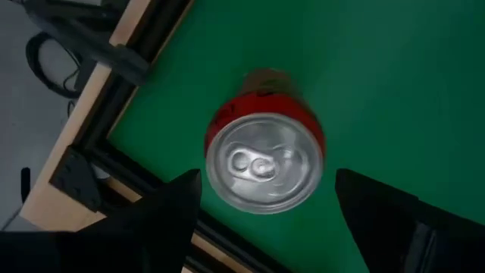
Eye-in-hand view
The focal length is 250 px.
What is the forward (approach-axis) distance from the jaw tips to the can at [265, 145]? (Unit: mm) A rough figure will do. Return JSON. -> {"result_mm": 10}
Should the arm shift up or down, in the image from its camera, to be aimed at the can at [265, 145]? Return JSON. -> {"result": "up"}
